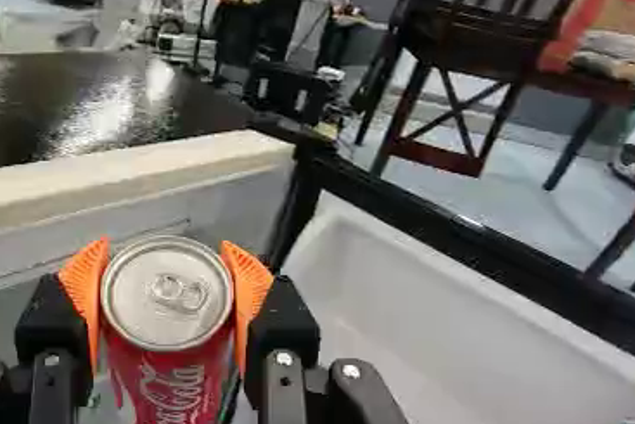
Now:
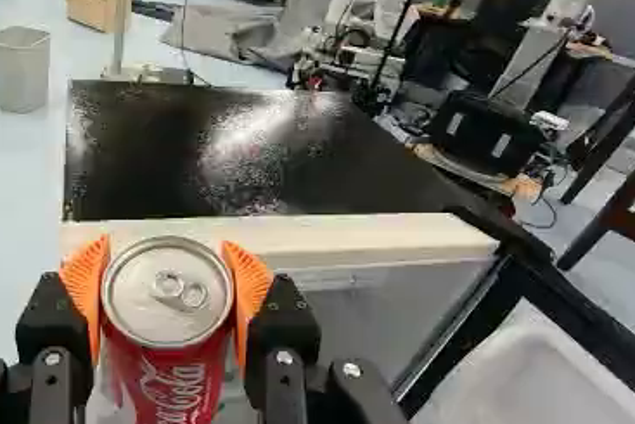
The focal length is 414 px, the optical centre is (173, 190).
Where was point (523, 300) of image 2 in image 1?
[323, 191]
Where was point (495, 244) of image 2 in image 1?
[292, 148]
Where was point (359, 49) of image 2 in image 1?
[175, 35]
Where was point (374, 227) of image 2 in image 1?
[181, 149]
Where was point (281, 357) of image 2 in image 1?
on the gripper
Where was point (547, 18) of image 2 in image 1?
out of view
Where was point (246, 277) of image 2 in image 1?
moved
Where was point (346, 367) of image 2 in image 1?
on the gripper
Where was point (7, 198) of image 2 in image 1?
out of view
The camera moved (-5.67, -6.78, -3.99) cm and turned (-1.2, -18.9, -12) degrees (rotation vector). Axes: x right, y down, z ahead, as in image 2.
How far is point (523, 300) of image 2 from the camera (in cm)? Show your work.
Same point in image 1: (323, 191)
Lens distortion: small
Corrected for the turn = (323, 191) rotated by (1.2, 18.9, 12) degrees = (501, 235)
Disparity in y = 235 - 300 = -65 px
Pixels from centre = 235 - 190 = 45 px
Depth = (focal length * move down - pixels from centre * move ahead) / disparity = (414 * (-6.78) - 45 * (-3.99)) / (-65) = (-2806.92 - (-179.55)) / (-65) = -2627.37 / (-65) = 40.4 cm
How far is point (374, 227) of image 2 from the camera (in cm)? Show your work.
Same point in image 1: (181, 149)
Lens distortion: small
Corrected for the turn = (181, 149) rotated by (1.2, 18.9, 12) degrees = (333, 155)
Disparity in y = 155 - 227 = -72 px
Pixels from centre = 155 - 190 = -35 px
Depth = (focal length * move down - pixels from centre * move ahead) / disparity = (414 * (-6.78) - (-35) * (-3.99)) / (-72) = (-2806.92 - 139.65) / (-72) = -2946.57 / (-72) = 40.9 cm
